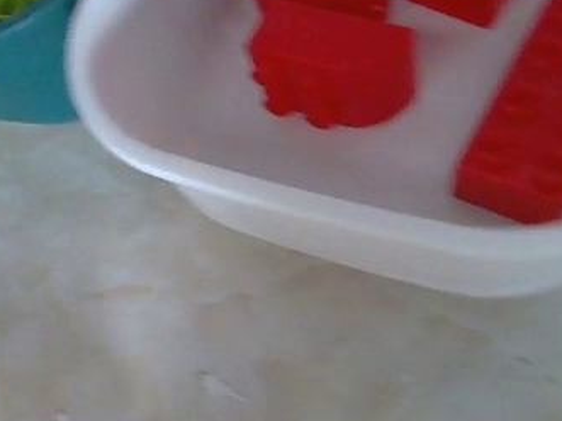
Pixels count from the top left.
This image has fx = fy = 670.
In this picture, how far from the camera is the surface at column 345, row 121?
=> Around 22.5 cm.
Estimate how far from the lens the surface at column 65, row 77 is.
=> The camera is 22.2 cm from the surface at column 65, row 77.
Which is nearest the camera out of the surface at column 151, row 197 and the surface at column 354, row 359?
=> The surface at column 354, row 359 is in front.
Depth estimate for the surface at column 284, row 355, please.
=> Looks like 20.1 cm.
Does the surface at column 347, row 114 appear deeper in the image than the surface at column 427, row 369?
=> yes
